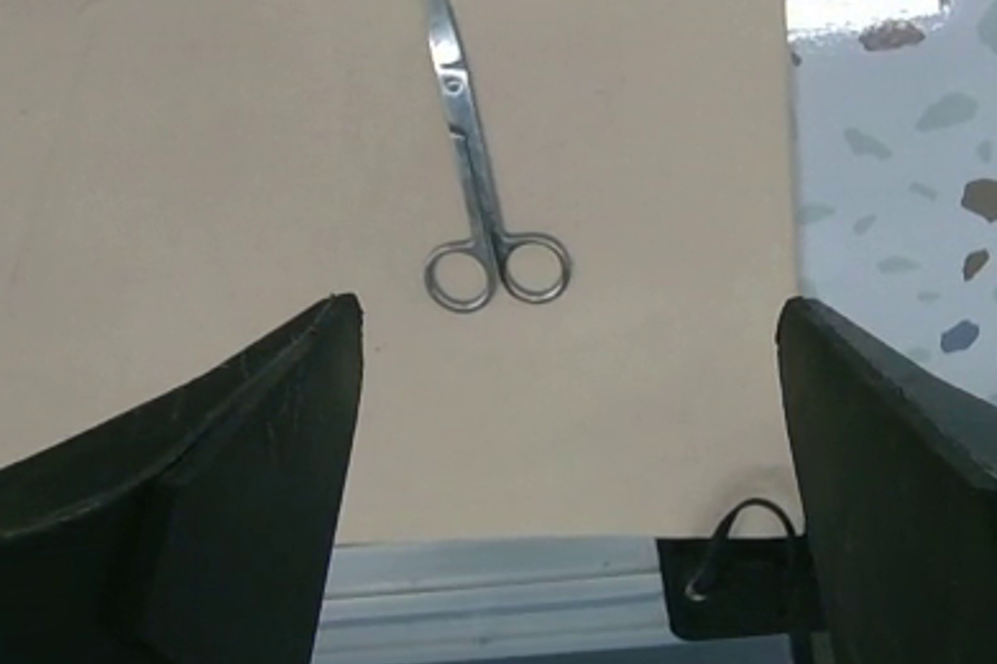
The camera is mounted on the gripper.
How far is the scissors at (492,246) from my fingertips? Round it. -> 0.22 m
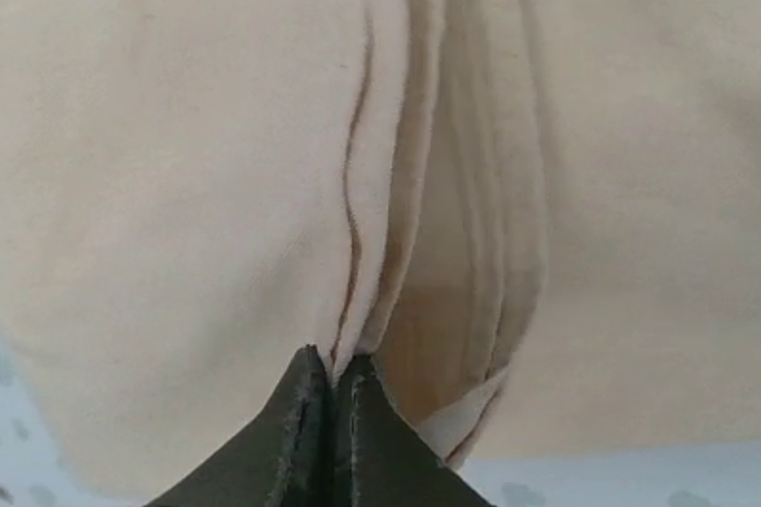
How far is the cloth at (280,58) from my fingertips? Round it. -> 0.07 m
